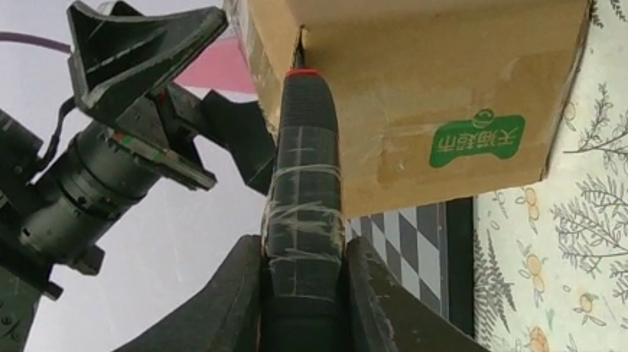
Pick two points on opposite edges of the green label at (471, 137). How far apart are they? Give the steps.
True size ≈ 4.1 cm
Opposite edges: (433, 142), (522, 131)
Apparent size = √((522 - 433)² + (142 - 131)²) = 90 px
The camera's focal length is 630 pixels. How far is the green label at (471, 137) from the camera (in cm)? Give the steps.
Depth = focal length × true size / apparent size = 630 × 4.1 / 90 = 28.7 cm
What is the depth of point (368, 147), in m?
0.264
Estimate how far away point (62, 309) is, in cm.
86.7
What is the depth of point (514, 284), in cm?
34.7
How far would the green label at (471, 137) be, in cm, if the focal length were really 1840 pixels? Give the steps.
Depth = focal length × true size / apparent size = 1840 × 4.1 / 90 = 83.8 cm
